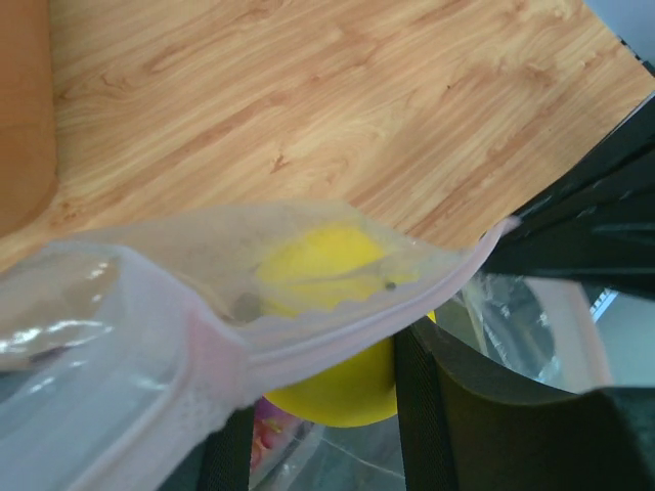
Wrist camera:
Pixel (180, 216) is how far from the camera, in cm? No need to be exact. 37 centimeters
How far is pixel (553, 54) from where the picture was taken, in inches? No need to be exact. 20 inches
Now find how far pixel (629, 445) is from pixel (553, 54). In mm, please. 617 millimeters
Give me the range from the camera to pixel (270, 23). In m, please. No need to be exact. 0.44 meters
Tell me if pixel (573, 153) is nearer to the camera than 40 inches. yep
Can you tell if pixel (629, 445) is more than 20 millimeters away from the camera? yep
